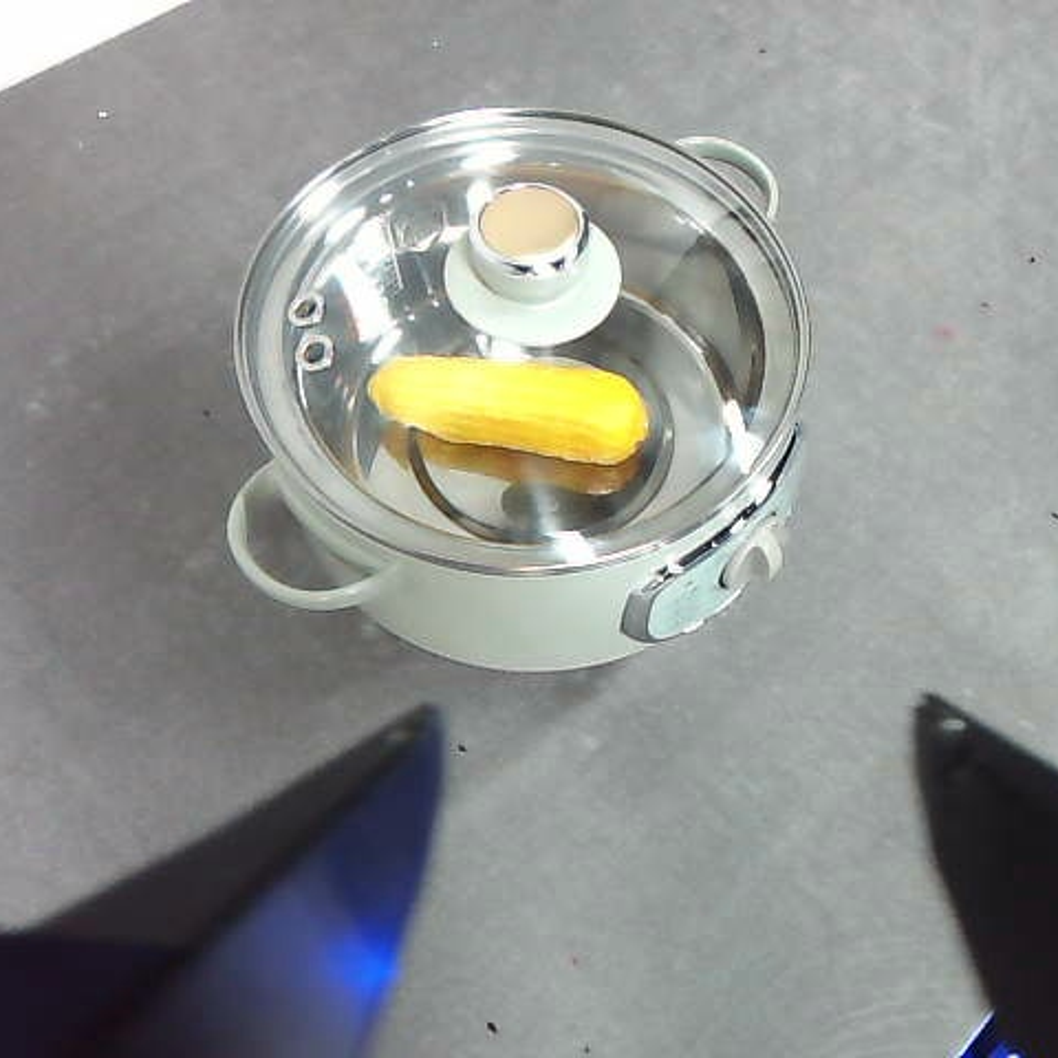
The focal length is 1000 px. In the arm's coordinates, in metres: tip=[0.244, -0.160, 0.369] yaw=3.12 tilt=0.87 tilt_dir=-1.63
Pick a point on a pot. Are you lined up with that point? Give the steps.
Pot: pixel (521, 607)
Where the gripper would land, going straight down: (639, 982)
Offset right in the picture ≈ -0.051 m
Offset up in the picture ≈ 0.126 m
Picture right, in the arm's axes = (cos(yaw), sin(yaw)) = (cos(3.12), sin(3.12)) = (-1.000, 0.022)
Picture up, in the arm's axes = (-sin(yaw), cos(yaw)) = (-0.022, -1.000)
Move = offset right * picture right + offset up * picture up = -0.051 * (-1.000, 0.022) + 0.126 * (-0.022, -1.000) = (0.048, -0.127) m
Target = tip + move = (0.244, -0.160) + (0.048, -0.127) = (0.292, -0.287) m
Length of the move = sqrt(0.048^2 + (-0.127)^2) = 0.136 m
Lined up (within 0.02 m)? 0.136 >= 0.02, so no
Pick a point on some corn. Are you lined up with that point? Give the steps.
Corn: pixel (508, 408)
Where the gripper would land, going straight down: (639, 982)
Offset right in the picture ≈ -0.065 m
Offset up in the picture ≈ 0.226 m
Picture right, in the arm's axes = (cos(yaw), sin(yaw)) = (cos(3.12), sin(3.12)) = (-1.000, 0.022)
Picture up, in the arm's axes = (-sin(yaw), cos(yaw)) = (-0.022, -1.000)
Move = offset right * picture right + offset up * picture up = -0.065 * (-1.000, 0.022) + 0.226 * (-0.022, -1.000) = (0.060, -0.227) m
Target = tip + move = (0.244, -0.160) + (0.060, -0.227) = (0.304, -0.387) m
Length of the move = sqrt(0.060^2 + (-0.227)^2) = 0.235 m
Lined up (within 0.02 m)? 0.235 >= 0.02, so no
